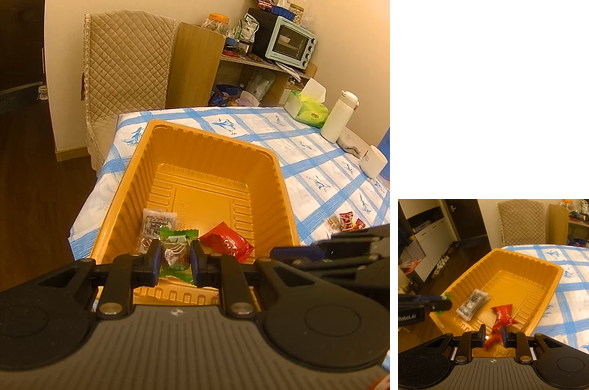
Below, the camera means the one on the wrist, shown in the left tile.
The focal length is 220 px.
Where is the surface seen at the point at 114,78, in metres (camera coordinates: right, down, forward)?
(-0.363, -0.535, 0.880)

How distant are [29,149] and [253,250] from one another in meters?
1.690

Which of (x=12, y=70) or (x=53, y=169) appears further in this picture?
(x=12, y=70)

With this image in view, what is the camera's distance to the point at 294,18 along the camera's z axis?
921 millimetres

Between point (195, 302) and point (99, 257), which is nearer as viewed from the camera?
point (99, 257)

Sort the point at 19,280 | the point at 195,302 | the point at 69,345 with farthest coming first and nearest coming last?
1. the point at 19,280
2. the point at 195,302
3. the point at 69,345

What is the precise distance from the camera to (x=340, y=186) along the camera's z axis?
18.93 inches

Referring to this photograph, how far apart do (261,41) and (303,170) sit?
1057 millimetres

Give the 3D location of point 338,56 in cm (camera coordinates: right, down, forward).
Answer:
(99.2, -90.5, 105.1)

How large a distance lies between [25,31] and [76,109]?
161.6 cm

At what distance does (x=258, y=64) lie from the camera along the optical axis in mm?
1002

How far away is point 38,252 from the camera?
2.893 ft

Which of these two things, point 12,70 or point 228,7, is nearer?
point 228,7

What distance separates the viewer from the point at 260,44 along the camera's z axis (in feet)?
3.562

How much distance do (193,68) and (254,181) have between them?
93.6cm

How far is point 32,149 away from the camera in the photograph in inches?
51.26

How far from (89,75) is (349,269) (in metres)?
1.047

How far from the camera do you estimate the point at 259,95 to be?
1336mm

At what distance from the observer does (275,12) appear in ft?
3.009

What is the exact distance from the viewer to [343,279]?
0.372ft

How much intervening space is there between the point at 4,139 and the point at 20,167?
45.5 centimetres

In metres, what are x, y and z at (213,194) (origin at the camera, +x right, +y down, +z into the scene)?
(0.028, -0.001, 0.350)

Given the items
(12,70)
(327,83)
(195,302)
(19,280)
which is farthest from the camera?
(12,70)
